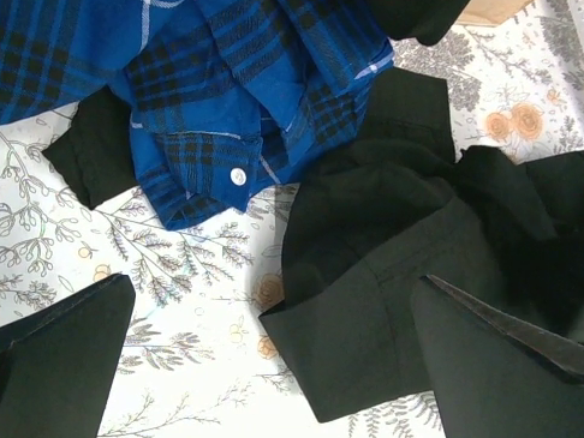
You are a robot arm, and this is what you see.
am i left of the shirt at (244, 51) Nope
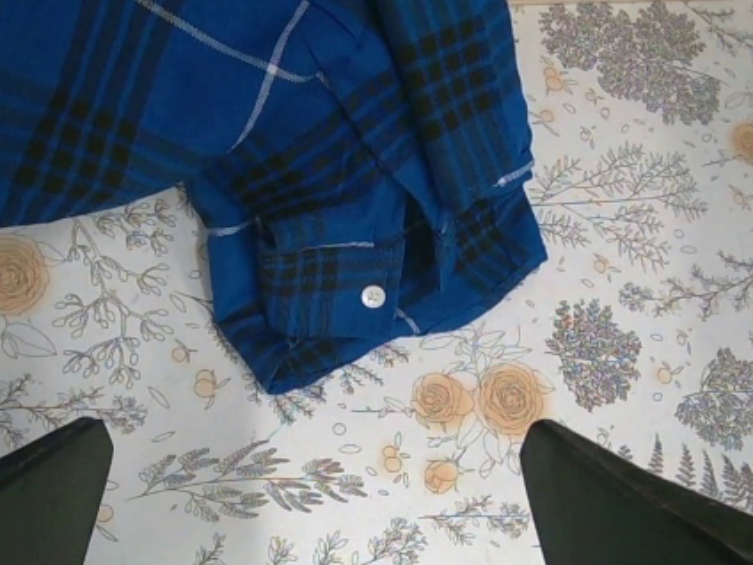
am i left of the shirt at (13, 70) Nope
